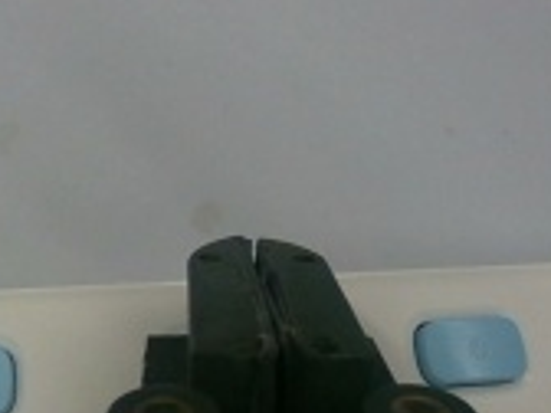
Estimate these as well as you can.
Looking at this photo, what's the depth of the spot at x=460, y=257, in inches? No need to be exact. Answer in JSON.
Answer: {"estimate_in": 6}
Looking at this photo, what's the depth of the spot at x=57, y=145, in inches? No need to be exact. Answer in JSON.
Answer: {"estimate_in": 6}
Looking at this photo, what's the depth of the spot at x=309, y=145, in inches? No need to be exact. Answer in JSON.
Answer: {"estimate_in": 7}
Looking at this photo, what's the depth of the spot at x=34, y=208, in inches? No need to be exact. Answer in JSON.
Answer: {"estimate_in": 6}
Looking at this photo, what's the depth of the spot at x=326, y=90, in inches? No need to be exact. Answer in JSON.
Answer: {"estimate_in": 7}
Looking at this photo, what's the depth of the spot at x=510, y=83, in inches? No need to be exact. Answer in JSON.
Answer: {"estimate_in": 7}
